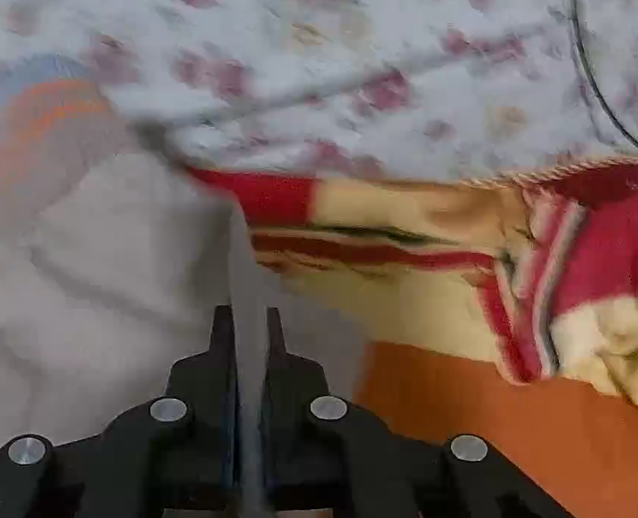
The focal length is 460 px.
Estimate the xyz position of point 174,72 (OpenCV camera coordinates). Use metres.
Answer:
(-0.074, -0.097, 0.217)

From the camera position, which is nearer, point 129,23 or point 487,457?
point 487,457

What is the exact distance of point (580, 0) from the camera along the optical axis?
8.89 inches

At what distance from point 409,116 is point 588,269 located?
0.135 meters

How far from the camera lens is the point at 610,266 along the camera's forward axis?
0.720ft

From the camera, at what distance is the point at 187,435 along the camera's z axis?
2.84 inches

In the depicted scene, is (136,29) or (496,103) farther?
(496,103)

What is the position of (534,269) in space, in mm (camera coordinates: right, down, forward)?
(119, 9, 232)

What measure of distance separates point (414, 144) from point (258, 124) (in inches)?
3.68

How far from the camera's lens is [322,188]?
258 millimetres

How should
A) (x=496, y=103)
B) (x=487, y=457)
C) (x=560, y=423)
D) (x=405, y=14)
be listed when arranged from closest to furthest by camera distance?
(x=487, y=457) → (x=560, y=423) → (x=405, y=14) → (x=496, y=103)

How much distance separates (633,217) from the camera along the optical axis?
224mm

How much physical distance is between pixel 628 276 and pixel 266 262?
20.2 cm

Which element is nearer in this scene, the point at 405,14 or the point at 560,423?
the point at 560,423

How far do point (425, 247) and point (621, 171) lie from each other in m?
0.150

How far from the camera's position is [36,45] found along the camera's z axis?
7.67 inches

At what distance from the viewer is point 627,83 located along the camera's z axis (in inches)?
10.13

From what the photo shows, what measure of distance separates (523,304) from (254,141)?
172 mm

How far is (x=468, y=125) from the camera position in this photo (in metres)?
0.261

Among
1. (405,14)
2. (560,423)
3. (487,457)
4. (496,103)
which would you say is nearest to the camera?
(487,457)

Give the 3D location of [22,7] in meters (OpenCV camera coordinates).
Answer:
(-0.159, -0.136, 0.184)

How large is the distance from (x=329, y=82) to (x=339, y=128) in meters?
0.027

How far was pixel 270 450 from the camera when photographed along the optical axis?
0.243 ft
